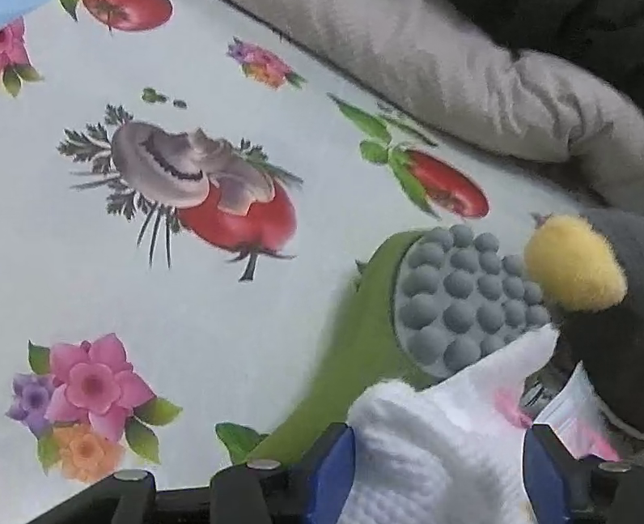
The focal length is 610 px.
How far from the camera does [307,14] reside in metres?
0.432

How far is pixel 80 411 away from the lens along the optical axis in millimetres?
194

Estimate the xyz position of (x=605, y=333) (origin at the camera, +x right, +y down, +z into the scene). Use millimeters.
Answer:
(153, 38, 301)

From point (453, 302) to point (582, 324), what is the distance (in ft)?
0.343

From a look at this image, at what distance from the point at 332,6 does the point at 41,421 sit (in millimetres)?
364

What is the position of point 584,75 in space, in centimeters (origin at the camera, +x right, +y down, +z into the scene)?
(21.4, -16.1, 45.9)

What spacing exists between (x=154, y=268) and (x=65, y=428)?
0.083m

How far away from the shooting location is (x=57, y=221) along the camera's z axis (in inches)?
9.35

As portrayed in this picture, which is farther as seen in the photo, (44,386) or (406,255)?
(406,255)

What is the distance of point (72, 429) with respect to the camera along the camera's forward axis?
0.189 m

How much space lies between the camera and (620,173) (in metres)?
0.466

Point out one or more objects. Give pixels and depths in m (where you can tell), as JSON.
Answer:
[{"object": "flowered bed sheet", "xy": [38, 194], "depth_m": 0.239}, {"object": "white waffle towel", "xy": [442, 510]}, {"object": "grey duvet", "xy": [442, 48], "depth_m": 0.453}]

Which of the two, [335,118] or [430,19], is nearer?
[335,118]

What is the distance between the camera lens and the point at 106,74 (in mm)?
306

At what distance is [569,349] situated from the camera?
1.045 ft

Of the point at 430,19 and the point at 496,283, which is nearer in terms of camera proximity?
the point at 496,283

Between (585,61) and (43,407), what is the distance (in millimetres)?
487

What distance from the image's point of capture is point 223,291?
0.261m
